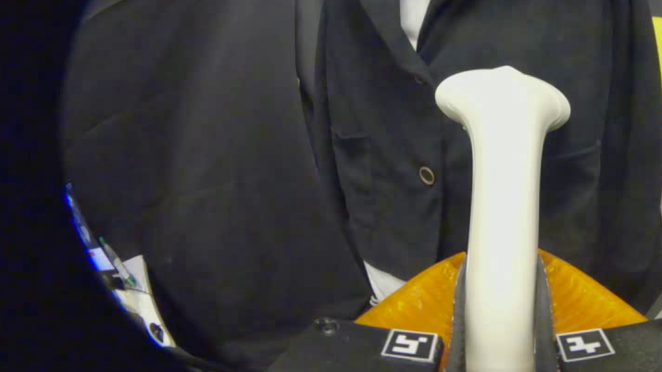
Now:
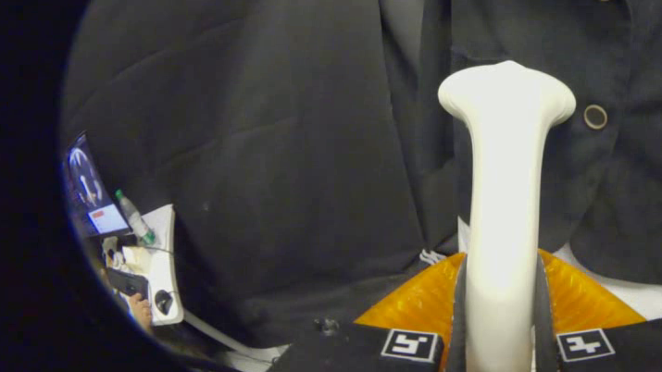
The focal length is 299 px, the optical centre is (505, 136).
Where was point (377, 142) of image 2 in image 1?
[308, 199]
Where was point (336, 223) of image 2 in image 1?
[284, 274]
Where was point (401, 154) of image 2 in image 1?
[331, 208]
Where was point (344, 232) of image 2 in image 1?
[293, 282]
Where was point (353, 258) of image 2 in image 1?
[306, 306]
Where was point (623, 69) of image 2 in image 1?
[436, 138]
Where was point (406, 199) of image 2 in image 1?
[344, 250]
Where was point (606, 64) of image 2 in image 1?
[425, 135]
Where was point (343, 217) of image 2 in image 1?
[290, 269]
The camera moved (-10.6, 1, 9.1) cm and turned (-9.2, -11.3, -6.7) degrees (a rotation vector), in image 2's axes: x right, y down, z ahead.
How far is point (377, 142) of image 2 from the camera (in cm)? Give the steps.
Match in image 1: (308, 199)
Lens distortion: too large to triangulate
Depth ≈ 92.7 cm
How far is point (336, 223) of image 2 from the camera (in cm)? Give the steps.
Match in image 1: (284, 274)
Lens distortion: too large to triangulate
Depth ≈ 83.0 cm
